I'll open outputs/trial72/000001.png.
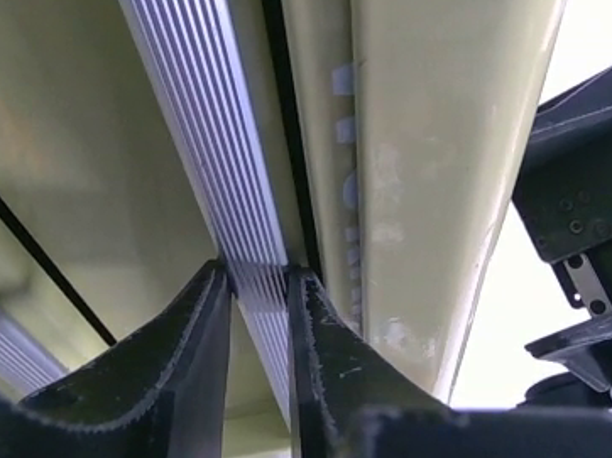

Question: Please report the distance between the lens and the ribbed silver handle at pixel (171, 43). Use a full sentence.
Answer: Measured from the camera, the ribbed silver handle at pixel (171, 43) is 9.4 cm away.

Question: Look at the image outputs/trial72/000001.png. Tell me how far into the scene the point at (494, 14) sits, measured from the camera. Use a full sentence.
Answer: From where the picture was taken, the point at (494, 14) is about 8.9 cm away.

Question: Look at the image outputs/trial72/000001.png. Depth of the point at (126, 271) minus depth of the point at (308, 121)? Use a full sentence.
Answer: Taking the point at (308, 121) as the reference, the point at (126, 271) is farther away by 4.6 cm.

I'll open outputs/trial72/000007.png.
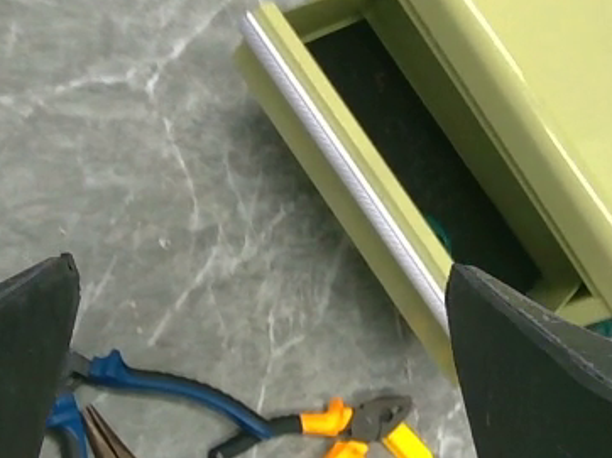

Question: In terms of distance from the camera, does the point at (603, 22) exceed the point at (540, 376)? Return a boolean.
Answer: true

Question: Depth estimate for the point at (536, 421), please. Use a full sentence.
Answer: The point at (536, 421) is at a depth of 10.0 cm.

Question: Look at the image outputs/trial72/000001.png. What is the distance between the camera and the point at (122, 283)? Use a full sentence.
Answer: The depth of the point at (122, 283) is 15.8 cm.

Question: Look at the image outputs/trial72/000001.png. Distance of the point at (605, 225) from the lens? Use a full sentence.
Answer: Along the camera's viewing axis, the point at (605, 225) is 27.0 cm out.

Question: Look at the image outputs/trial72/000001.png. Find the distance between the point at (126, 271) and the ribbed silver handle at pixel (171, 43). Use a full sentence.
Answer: The segment joining the point at (126, 271) and the ribbed silver handle at pixel (171, 43) has a length of 7.5 cm.

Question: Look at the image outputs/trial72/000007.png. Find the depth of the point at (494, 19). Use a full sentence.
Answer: The point at (494, 19) is at a depth of 37.9 cm.

